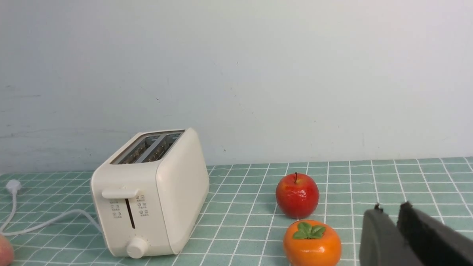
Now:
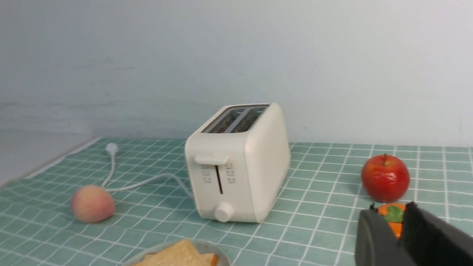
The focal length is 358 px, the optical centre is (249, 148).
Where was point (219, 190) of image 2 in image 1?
[131, 224]
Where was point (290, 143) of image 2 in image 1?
[210, 166]
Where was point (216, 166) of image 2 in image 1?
[126, 200]
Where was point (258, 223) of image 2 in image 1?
[175, 255]
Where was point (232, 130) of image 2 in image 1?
[144, 159]
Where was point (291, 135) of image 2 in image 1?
[211, 159]
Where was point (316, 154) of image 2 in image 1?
[235, 176]
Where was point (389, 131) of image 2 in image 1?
[301, 149]
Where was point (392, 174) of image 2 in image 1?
[303, 191]
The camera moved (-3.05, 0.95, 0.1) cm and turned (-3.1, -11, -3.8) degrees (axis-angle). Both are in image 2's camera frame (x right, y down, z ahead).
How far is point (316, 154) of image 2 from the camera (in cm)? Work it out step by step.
Same point in image 1: (235, 176)
Lens distortion: small
Without the rotation = (235, 176) rotated by (3.1, 11, 3.8) degrees = (303, 158)
Parallax in x = 303 - 316 = -13 px
Pixels from centre = 303 - 249 = 54 px
Depth = (focal length * move right - pixels from centre * move ahead) / parallax = (358 * (-3.05) - 54 * 0.1) / (-13) = (-1091.9 - 5.4) / (-13) = -1097.3 / (-13) = 84.4 cm
